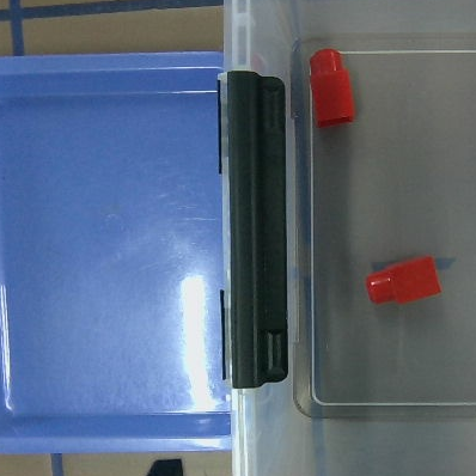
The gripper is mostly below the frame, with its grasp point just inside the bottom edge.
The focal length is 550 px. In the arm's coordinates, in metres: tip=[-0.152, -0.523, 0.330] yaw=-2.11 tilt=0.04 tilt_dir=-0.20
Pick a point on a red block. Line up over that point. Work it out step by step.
Red block: at (410, 280)
Going straight down, the gripper lands at: (333, 304)
Error right in the picture ≈ 0.061 m
Error up in the picture ≈ 0.024 m
Picture right, in the arm's axes = (cos(yaw), sin(yaw)) = (cos(-2.11), sin(-2.11)) = (-0.513, -0.858)
Picture up, in the arm's axes = (-sin(yaw), cos(yaw)) = (0.858, -0.513)
Move = error right × picture right + error up × picture up = 0.061 × (-0.513, -0.858) + 0.024 × (0.858, -0.513) = (-0.011, -0.065) m
New position = tip + move = (-0.152, -0.523) + (-0.011, -0.065) = (-0.163, -0.588) m
Distance to move = √((-0.011)² + (-0.065)²) = 0.066 m
Lined up to begin with (within 0.02 m)? 0.066 ≥ 0.02, so no
